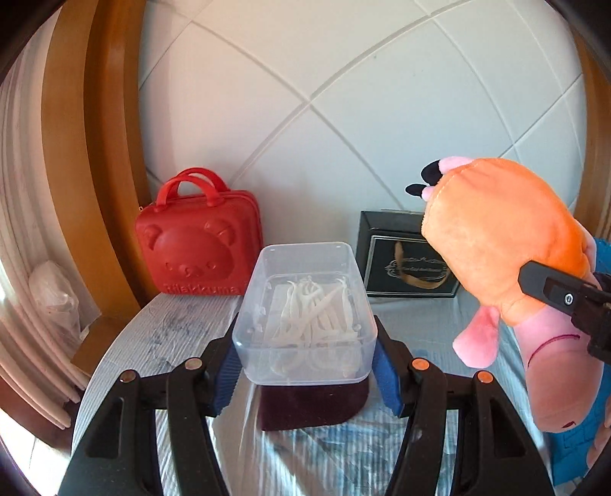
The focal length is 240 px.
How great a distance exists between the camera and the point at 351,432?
282 mm

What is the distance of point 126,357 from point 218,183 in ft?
1.443

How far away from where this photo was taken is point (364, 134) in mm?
448

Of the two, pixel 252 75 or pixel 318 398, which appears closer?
pixel 318 398

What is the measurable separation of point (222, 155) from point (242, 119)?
0.328 ft

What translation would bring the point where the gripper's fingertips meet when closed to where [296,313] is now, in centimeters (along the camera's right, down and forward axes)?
(-0.4, -0.7, -1.3)

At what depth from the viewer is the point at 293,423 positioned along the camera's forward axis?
0.289 m

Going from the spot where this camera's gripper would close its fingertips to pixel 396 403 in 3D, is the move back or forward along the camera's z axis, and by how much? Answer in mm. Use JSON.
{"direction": "back", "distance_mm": 67}

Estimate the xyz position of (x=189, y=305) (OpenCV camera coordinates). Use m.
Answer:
(-0.279, 0.114, 0.513)

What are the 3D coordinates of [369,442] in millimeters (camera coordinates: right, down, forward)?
(99, 278, 264)

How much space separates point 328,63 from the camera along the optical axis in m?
0.364

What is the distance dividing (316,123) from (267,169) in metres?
0.152

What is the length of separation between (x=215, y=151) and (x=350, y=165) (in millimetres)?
319

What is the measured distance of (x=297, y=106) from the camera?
427mm

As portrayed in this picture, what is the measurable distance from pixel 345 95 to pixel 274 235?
0.382 metres

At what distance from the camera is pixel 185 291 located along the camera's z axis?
1.677ft

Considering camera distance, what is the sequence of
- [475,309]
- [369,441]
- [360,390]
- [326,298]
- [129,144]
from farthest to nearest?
[475,309]
[129,144]
[360,390]
[369,441]
[326,298]

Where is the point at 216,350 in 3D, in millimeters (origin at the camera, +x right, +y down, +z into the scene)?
(-36, 38, 86)

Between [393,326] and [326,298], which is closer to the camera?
[326,298]

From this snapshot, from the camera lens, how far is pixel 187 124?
17.76 inches

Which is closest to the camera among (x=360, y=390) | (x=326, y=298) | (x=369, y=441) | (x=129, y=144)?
(x=326, y=298)

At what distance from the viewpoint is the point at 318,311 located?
0.388 ft

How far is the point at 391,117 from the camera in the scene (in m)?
0.418

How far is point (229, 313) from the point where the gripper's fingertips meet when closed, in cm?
41.5

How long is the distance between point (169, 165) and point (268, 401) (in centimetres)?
58.9

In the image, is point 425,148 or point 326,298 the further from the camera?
point 425,148

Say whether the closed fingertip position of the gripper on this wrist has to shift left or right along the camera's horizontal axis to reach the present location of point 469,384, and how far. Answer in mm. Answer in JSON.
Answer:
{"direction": "right", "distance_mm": 62}
